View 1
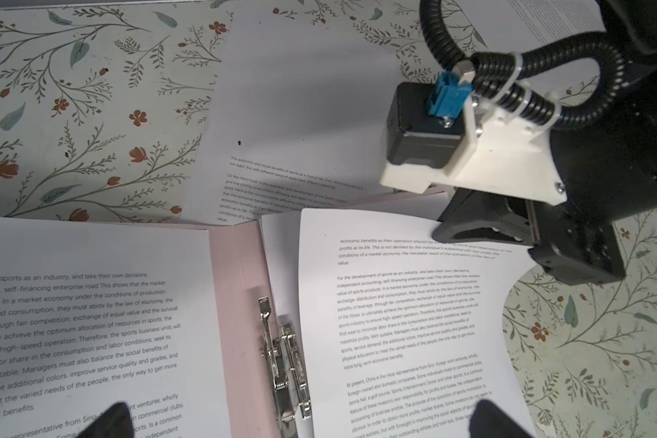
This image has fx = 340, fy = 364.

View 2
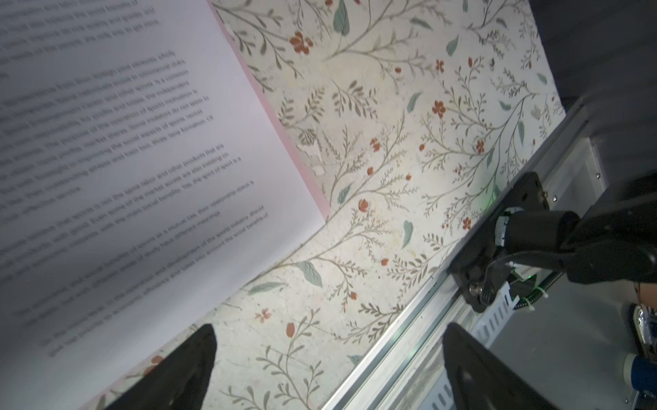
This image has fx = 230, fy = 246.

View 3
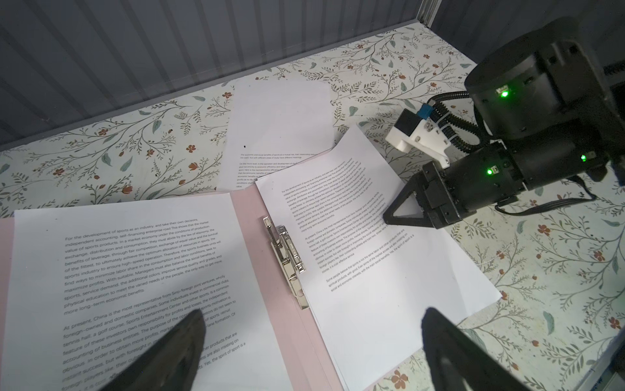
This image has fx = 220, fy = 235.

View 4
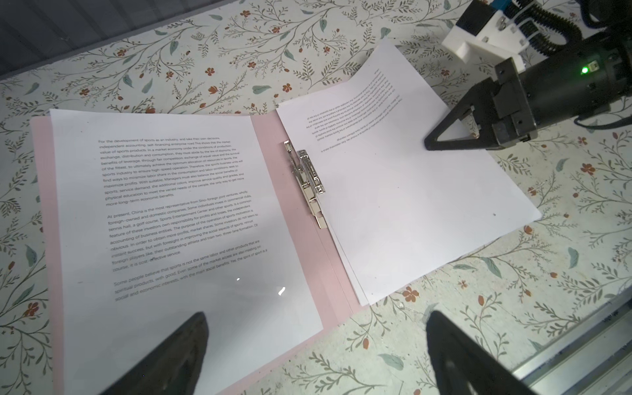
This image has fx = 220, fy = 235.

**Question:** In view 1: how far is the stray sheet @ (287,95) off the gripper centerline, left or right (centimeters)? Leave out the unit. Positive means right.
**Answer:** -1

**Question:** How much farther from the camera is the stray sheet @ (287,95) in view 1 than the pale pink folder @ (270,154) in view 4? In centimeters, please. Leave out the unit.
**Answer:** 6

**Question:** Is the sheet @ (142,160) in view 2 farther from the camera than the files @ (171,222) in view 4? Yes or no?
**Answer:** no

